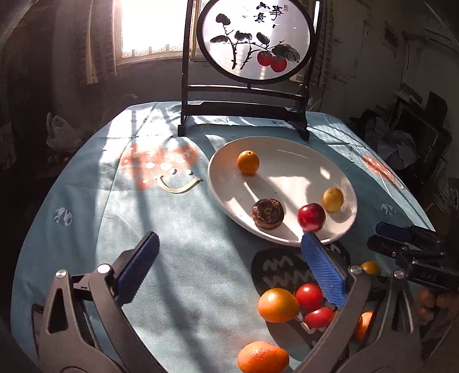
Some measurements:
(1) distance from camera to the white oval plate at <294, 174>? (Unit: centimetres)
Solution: 32.5 centimetres
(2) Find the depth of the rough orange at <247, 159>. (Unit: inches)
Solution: 11.7 inches
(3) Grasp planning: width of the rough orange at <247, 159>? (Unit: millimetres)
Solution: 38 millimetres
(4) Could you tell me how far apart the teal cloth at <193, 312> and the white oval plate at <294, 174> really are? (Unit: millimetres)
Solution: 286 millimetres
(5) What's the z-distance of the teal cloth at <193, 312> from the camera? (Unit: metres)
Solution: 0.143 metres
